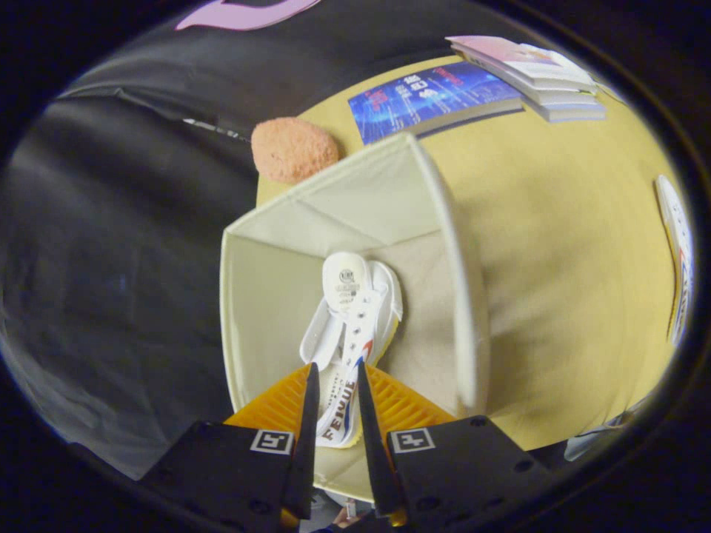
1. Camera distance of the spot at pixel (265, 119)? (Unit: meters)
Roughly 0.547 m from the viewpoint.
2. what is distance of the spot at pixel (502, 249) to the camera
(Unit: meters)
It's roughly 0.229 m from the lens.
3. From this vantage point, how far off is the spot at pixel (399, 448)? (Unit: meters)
About 0.057 m.
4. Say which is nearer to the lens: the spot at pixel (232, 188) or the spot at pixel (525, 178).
Closer: the spot at pixel (525, 178)
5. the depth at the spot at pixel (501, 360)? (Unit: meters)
I'd say 0.207 m.
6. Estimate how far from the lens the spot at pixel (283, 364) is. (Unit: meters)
I'd say 0.215 m.
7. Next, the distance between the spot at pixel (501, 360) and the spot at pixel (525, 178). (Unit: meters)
approx 0.239 m
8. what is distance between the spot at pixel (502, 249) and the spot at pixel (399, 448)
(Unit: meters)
Best guess: 0.242 m.
